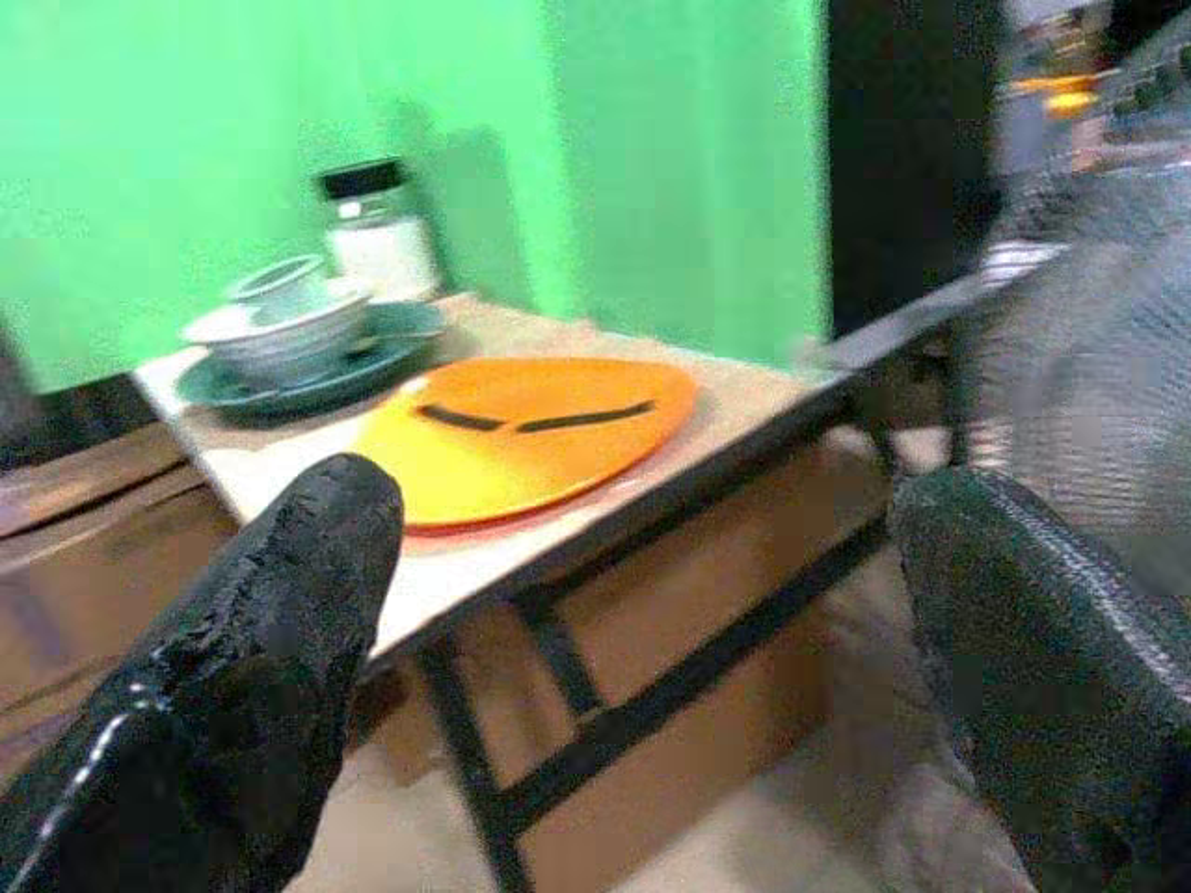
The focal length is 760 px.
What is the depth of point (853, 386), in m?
0.50
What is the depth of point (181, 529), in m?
0.88
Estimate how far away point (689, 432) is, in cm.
44.0
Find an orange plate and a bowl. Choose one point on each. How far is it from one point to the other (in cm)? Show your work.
Orange plate: pixel (481, 438), depth ≈ 47.5 cm
Bowl: pixel (294, 352), depth ≈ 58.9 cm
Difference across the image ≈ 17.7 cm
Depth difference = 58.9 - 47.5 = 11.4 cm
Total distance = sqrt(difference across the image^2 + depth difference^2) = sqrt(17.7^2 + 11.4^2) = 21.1 cm
